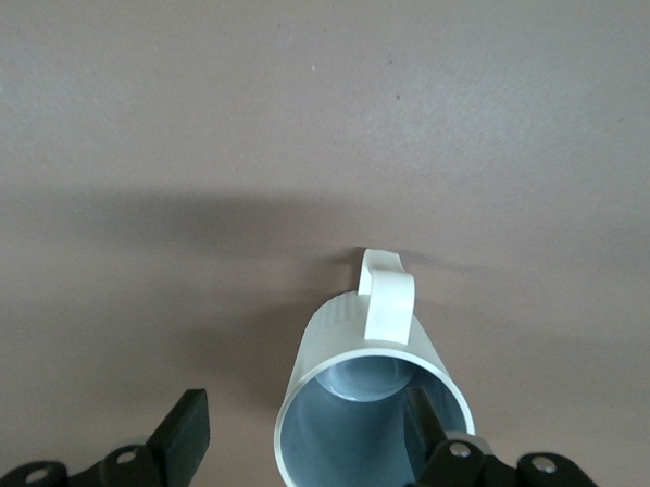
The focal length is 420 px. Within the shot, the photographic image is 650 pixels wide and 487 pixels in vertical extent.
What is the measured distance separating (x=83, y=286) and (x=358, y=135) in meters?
0.190

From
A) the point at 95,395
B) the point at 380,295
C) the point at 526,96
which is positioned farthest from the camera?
the point at 95,395

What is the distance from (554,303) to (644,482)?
0.450 ft

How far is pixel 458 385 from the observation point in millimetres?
258

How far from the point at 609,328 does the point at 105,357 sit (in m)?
0.312

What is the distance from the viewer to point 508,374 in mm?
255

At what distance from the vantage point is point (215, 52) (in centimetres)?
23.3

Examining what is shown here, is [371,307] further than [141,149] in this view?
No

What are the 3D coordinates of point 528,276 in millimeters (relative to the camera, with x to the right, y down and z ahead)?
(120, 20, 245)

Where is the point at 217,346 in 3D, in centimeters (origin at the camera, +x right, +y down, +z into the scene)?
(-6.6, 6.4, 26.2)

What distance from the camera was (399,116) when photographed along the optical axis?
0.234 m

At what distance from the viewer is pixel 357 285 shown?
0.250 meters

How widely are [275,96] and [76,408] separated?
235 millimetres

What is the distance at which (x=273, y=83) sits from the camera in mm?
234

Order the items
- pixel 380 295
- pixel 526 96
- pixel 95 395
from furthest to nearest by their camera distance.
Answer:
pixel 95 395, pixel 526 96, pixel 380 295

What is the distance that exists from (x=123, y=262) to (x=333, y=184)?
0.135m

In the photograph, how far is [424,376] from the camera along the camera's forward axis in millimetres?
230

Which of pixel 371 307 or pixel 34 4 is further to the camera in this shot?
pixel 34 4

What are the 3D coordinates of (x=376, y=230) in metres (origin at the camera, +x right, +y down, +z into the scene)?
(0.030, -0.007, 0.245)

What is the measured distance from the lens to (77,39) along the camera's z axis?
0.236m

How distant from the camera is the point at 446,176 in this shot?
9.36 inches

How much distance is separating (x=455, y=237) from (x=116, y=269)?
0.669 feet

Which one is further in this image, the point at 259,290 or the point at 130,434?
the point at 130,434
